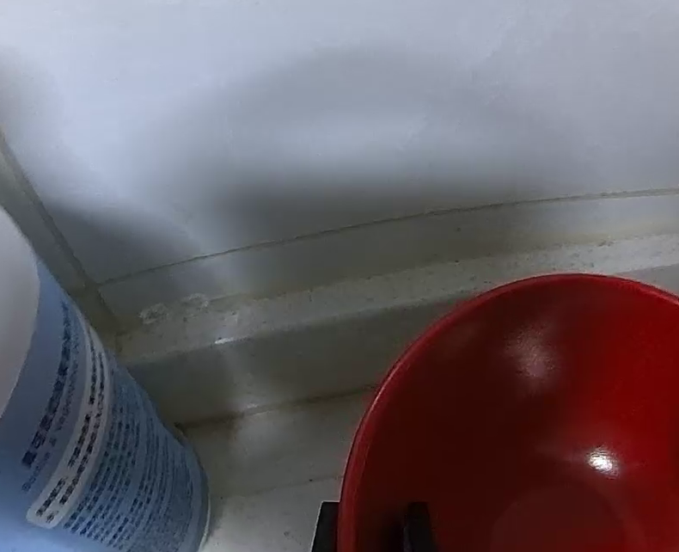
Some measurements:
Q: Find the distance between the bowl at pixel (584,487) and the point at (127,266).
A: 14.8 cm.
Q: Estimate the extra distance from the camera to the bowl at pixel (584,487) compared with the point at (162,85).
A: 2.5 cm.
Q: Assess if the point at (366,458) is at a larger distance from the camera than the point at (127,266). Answer yes or no.
A: No.
Q: How far do you reckon the point at (366,458) is from the point at (456,59)?
A: 9.2 cm.
Q: Less than 40 cm from the camera: is that where the point at (168,366) is? Answer yes or no.
A: Yes.
